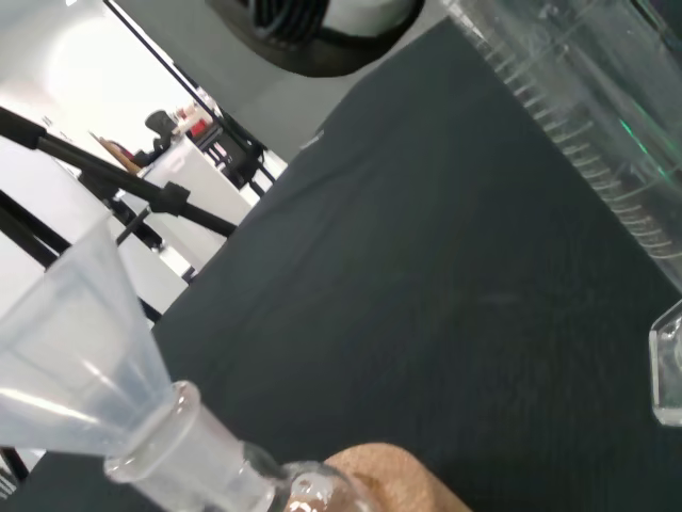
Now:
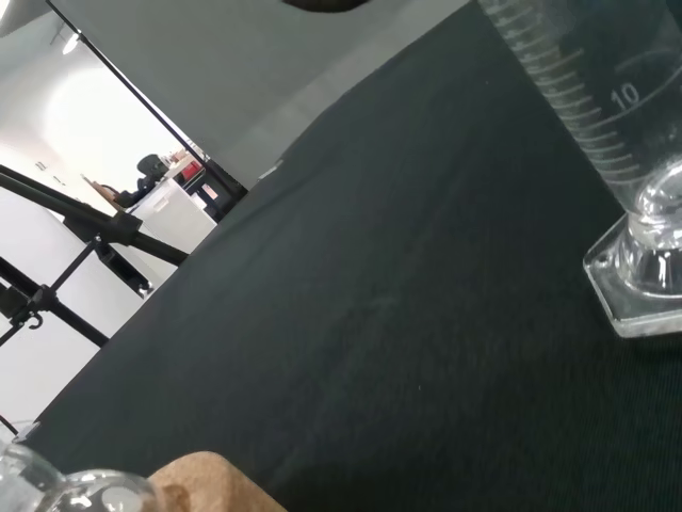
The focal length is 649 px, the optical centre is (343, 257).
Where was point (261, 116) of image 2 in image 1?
[280, 77]
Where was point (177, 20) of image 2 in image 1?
out of view
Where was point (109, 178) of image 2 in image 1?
[115, 134]
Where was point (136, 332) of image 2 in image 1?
[198, 303]
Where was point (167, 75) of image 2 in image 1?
[185, 33]
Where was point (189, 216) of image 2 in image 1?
[206, 177]
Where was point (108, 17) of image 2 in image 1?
out of view
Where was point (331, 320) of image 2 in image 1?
[441, 312]
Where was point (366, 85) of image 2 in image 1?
[409, 56]
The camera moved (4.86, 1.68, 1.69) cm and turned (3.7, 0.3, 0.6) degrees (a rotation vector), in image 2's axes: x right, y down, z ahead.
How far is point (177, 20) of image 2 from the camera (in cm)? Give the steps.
In image 1: out of view, so can't triangulate
Depth by eye ≈ 198.1 cm
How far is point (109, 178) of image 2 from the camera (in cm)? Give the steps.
In image 1: (115, 134)
Lens distortion: small
Corrected for the turn = (115, 134) rotated by (-3.7, -0.3, -0.6) degrees = (112, 179)
Shift in x = 112 − 109 = 3 px, too small to triangulate
Depth by eye ≈ 775.9 cm
